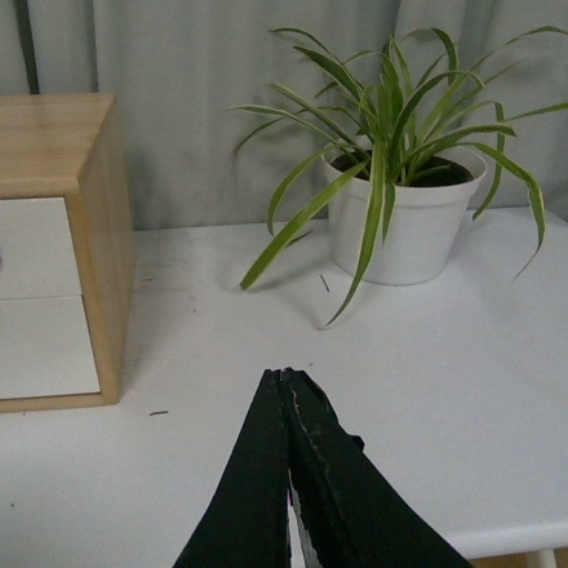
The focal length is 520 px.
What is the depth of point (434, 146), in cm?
61.0
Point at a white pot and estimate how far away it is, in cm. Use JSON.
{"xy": [427, 213], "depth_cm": 58.3}
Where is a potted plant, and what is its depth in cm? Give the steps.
Location: (399, 151)
Edge pixels: (417, 30), (419, 280)
Apparent size = √((419 - 417)² + (280 - 30)²) = 250 px
Physical size ≈ 31.2 cm
Depth = focal length · physical size / apparent size = 520 · 31.2 / 250 = 64.9 cm
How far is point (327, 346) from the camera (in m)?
0.554
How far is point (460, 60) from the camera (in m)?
0.673
